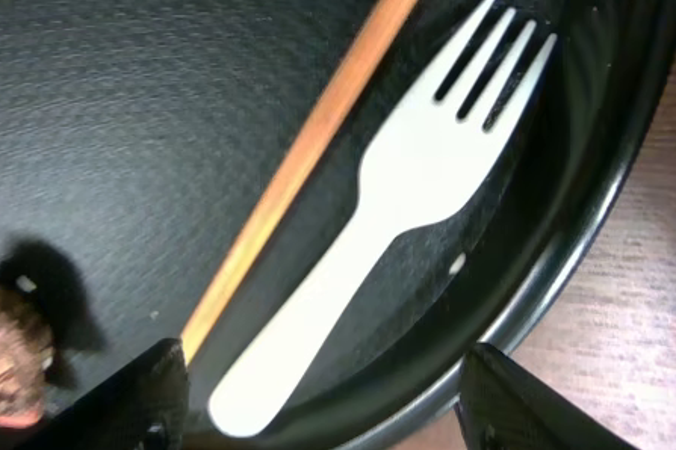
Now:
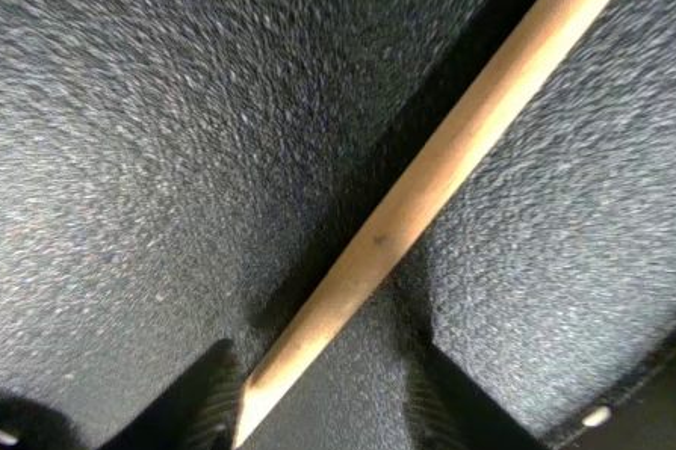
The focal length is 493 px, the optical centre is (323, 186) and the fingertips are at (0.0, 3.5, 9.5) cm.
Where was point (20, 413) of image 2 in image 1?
[48, 262]
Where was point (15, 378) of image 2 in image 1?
[64, 231]
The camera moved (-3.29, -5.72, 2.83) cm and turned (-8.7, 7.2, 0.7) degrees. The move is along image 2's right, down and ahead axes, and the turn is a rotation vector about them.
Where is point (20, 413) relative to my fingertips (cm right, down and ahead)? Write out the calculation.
Same point in image 1: (48, 262)
Lens distortion: small
With the camera's turn undone = (48, 262) rotated by (8.7, -7.2, -0.7) degrees = (-35, 194)
Disparity in y = 194 - 413 = -219 px
Pixels from centre = 194 - 186 = 8 px
Depth = (focal length * move down - pixels from centre * move ahead) / disparity = (493 * (-5.72) - 8 * 2.83) / (-219) = (-2819.96 - 22.64) / (-219) = -2842.6 / (-219) = 13.0 cm
Right of the camera ~ -8.1 cm
Down from the camera ~ 6.1 cm
From the fingertips = (right, down, depth) - fingertips = (-8.1, 6.1, 13.0) - (0.0, 3.5, 9.5) = (-8.1, 2.6, 3.5) cm
Between the fingers? no
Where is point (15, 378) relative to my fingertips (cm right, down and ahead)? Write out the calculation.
Same point in image 1: (64, 231)
Lens distortion: small
With the camera's turn undone = (64, 231) rotated by (8.7, -7.2, -0.7) degrees = (-20, 160)
Disparity in y = 160 - 378 = -218 px
Pixels from centre = 160 - 186 = -26 px
Depth = (focal length * move down - pixels from centre * move ahead) / disparity = (493 * (-5.72) - (-26) * 2.83) / (-218) = (-2819.96 - (-73.58)) / (-218) = -2746.38 / (-218) = 12.6 cm
Right of the camera ~ -8.0 cm
Down from the camera ~ 5.0 cm
From the fingertips = (right, down, depth) - fingertips = (-8.0, 5.0, 12.6) - (0.0, 3.5, 9.5) = (-8.0, 1.5, 3.1) cm
Between the fingers? no
